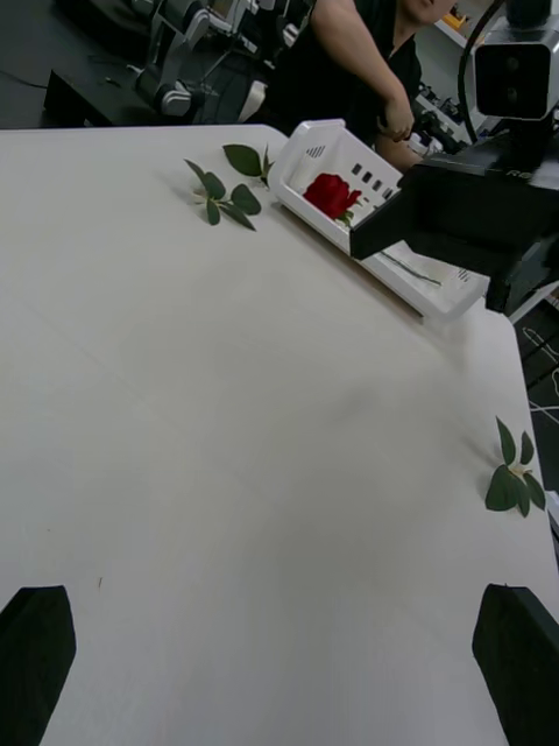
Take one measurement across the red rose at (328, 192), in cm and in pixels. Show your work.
Actual size ≈ 7.0 cm
Edge pixels: (314, 181), (349, 208)
Size in the image = √((349 − 314)² + (208 − 181)²) = 44 px
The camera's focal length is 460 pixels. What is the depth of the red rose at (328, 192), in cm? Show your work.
Distance from the camera = focal length × actual size ÷ size in the image = 460 × 7.0 ÷ 44 = 73.2 cm
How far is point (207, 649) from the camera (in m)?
0.239
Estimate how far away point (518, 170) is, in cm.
26.7
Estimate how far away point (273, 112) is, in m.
1.433
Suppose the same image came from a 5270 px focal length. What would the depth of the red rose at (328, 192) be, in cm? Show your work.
Distance from the camera = focal length × actual size ÷ size in the image = 5270 × 7.0 ÷ 44 = 838.4 cm
